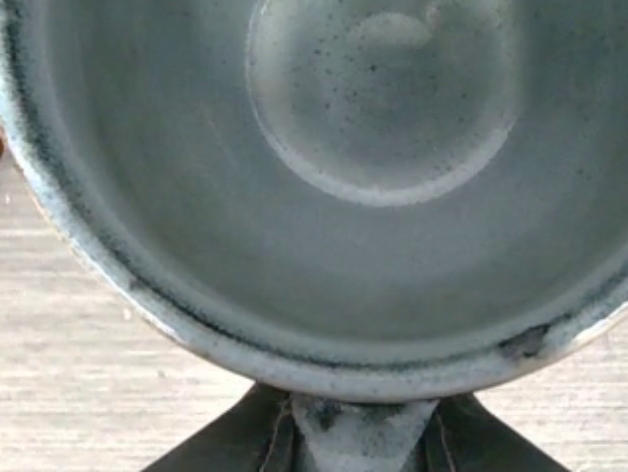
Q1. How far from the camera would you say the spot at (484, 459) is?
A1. 8.5 centimeters

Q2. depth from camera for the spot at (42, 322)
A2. 23.3 centimeters

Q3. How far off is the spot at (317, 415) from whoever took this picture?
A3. 9.7 centimeters

